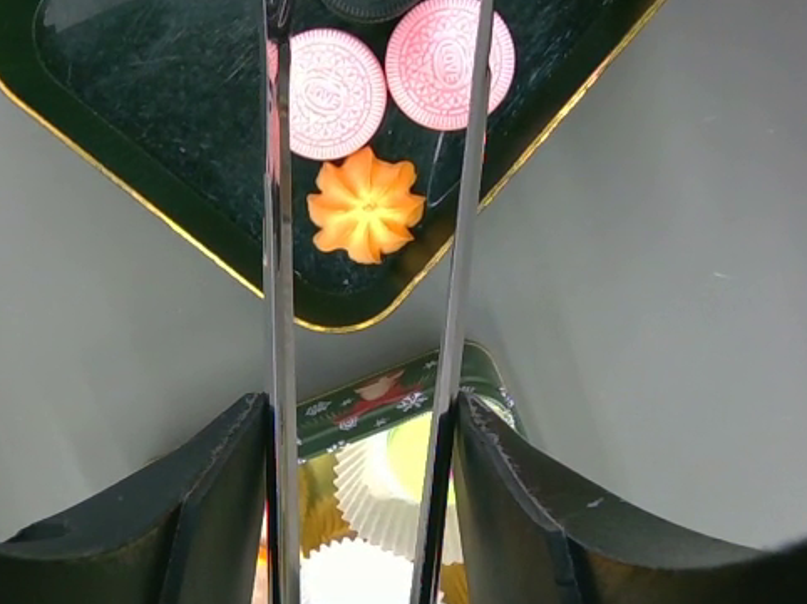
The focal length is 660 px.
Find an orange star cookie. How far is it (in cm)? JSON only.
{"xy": [364, 208], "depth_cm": 23.9}
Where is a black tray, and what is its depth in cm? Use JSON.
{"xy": [118, 27], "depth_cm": 23.8}
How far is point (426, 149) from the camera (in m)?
0.242
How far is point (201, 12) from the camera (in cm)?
23.5
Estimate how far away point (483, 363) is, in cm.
25.1
